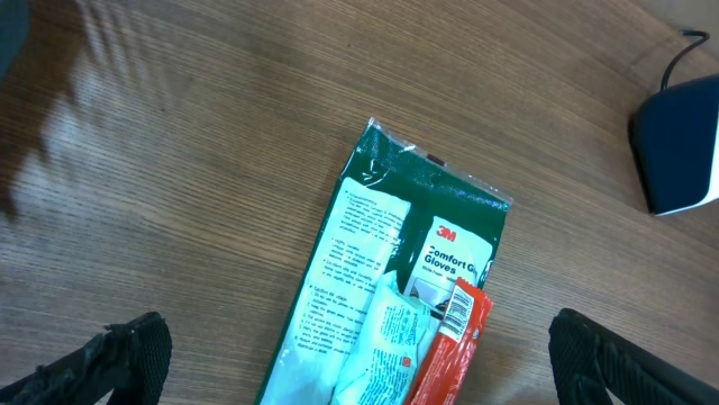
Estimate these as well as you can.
Check whether the packet at column 412, row 214 sits less than 300 millimetres away from the jaw tips. Yes or no? yes
